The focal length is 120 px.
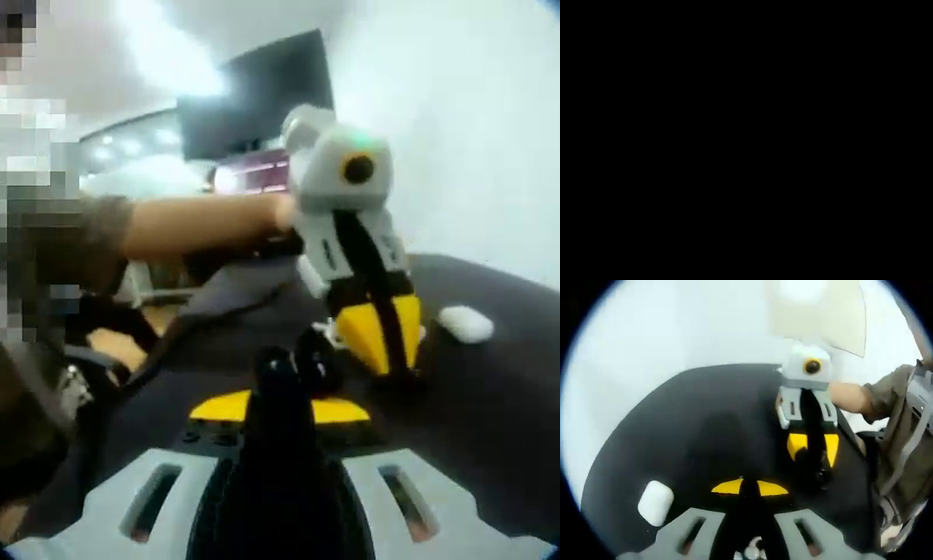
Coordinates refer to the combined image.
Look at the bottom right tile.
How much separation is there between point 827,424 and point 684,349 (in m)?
0.788

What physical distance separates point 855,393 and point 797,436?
0.240 m

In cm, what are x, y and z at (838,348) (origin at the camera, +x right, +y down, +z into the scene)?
(48.6, -42.1, 46.2)

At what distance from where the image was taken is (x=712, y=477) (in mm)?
139

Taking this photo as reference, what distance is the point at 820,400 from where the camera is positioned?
16.3 cm

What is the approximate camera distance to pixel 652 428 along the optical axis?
21.4 centimetres

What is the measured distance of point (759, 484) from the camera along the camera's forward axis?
0.096 metres

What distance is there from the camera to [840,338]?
423 millimetres

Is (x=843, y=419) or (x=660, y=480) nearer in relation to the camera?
(x=660, y=480)

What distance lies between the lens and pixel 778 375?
0.413m

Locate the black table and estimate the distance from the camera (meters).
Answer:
(688, 432), 0.205 meters

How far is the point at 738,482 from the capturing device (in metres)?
0.101

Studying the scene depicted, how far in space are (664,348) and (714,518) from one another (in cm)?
72.7

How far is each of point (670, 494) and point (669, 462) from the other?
6.0cm

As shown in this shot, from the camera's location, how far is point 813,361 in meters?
0.133

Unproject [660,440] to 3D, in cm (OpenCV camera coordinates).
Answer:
(-17.5, 3.2, 18.9)

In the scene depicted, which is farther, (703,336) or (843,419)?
(703,336)

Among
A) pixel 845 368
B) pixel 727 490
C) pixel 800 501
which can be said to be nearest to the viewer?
pixel 727 490
